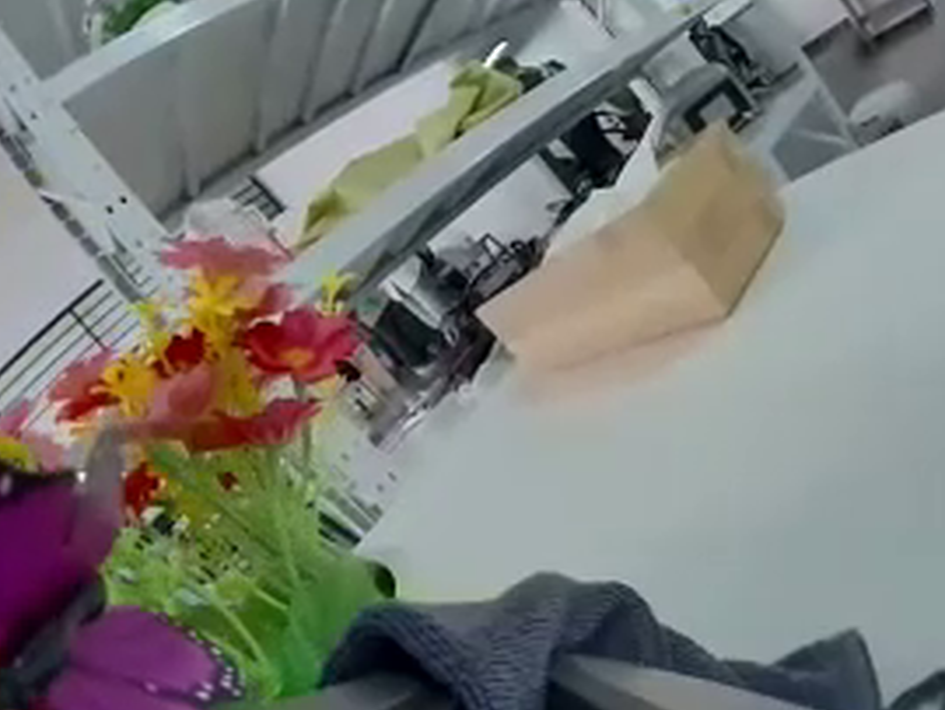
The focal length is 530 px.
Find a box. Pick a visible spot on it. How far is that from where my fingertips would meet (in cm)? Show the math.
Where the fingertips would meet: at (488, 646), depth: about 10.7 cm
Box: at (670, 264), depth: about 28.6 cm
Ahead = object depth - fingertip depth = 28.6 - 10.7 = 17.9 cm
Right of the fingertips: about 9.1 cm
Down from the fingertips: about -12.9 cm
Straight-line distance = sqrt(ahead^2 + right^2 + down^2) = sqrt(17.9^2 + 9.1^2 + (-12.9)^2) = 23.9 cm
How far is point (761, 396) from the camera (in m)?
0.220
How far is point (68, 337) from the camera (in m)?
5.005
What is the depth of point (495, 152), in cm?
84.5
